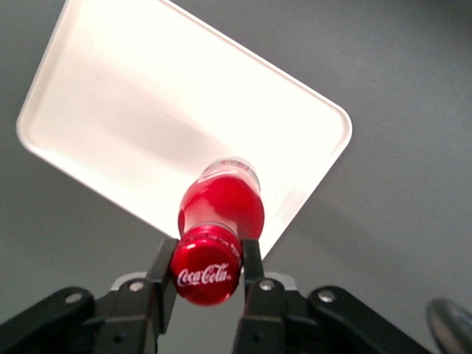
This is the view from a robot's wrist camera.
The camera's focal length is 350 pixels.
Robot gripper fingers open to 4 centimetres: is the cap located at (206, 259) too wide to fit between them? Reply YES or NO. NO
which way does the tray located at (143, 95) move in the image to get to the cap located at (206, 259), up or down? down
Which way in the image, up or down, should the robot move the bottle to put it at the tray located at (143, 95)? up
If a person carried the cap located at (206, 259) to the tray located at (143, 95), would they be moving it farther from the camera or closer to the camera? farther
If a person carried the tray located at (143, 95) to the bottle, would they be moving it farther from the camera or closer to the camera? closer
